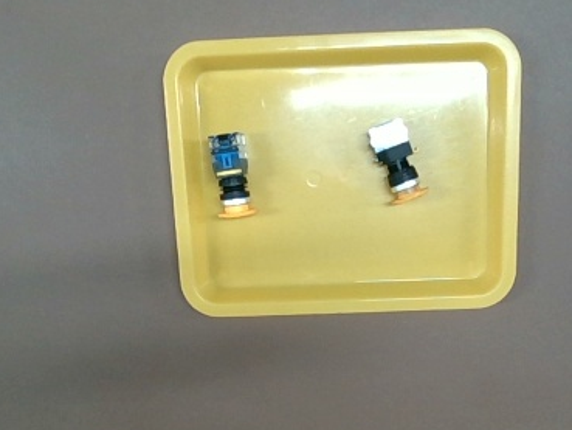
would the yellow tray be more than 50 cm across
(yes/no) No
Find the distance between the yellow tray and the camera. ~59.9 cm
